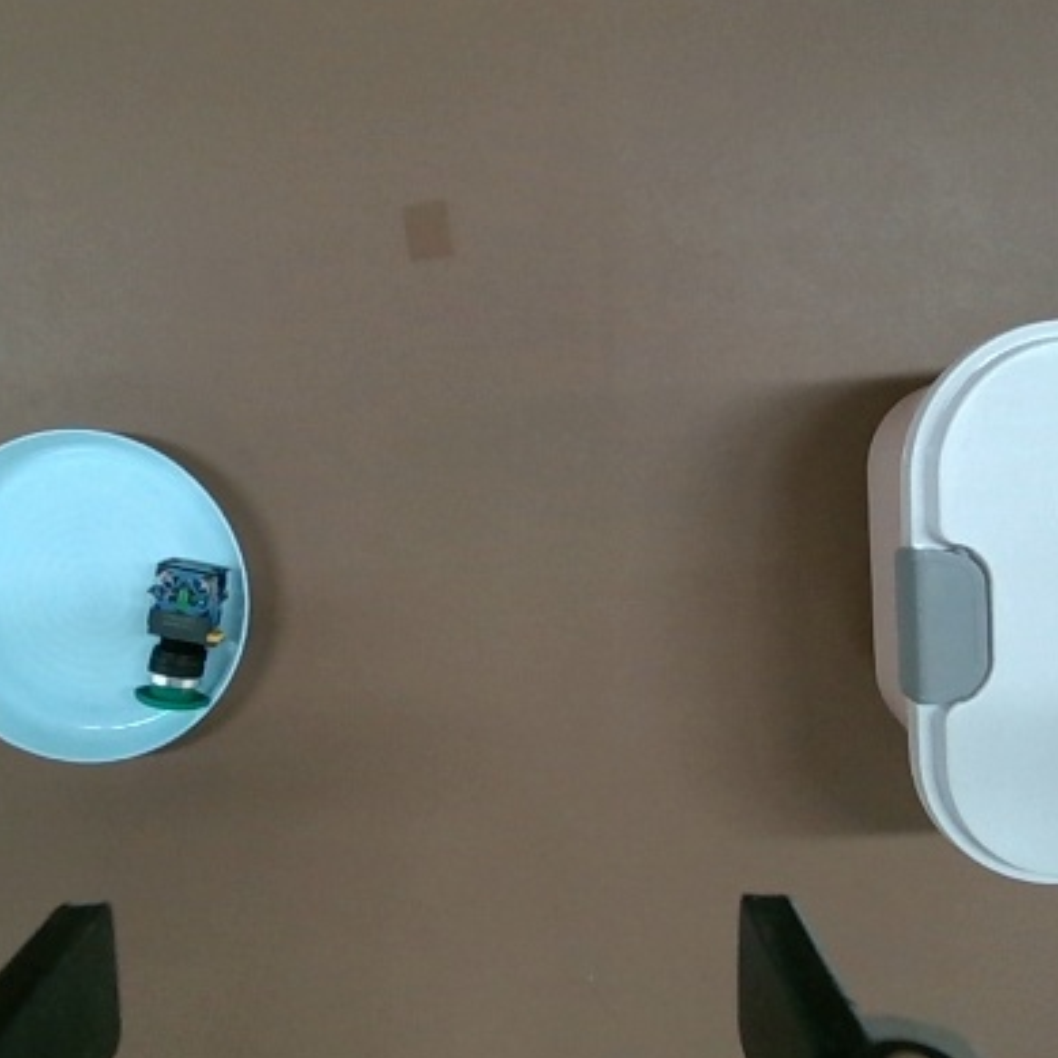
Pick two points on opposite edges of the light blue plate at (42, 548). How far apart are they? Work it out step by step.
Real span ≈ 18.3 cm
Edge pixels: (81, 431), (81, 760)
Apparent span = 760 - 431 = 329 px
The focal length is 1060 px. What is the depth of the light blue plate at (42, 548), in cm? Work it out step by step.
Depth = focal length · real span / apparent span = 1060 · 18.3 / 329 = 59.0 cm
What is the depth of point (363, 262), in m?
0.566
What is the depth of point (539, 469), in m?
0.577
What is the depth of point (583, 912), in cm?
60.5
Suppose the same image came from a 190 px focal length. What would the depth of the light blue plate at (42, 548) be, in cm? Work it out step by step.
Depth = focal length · real span / apparent span = 190 · 18.3 / 329 = 10.6 cm
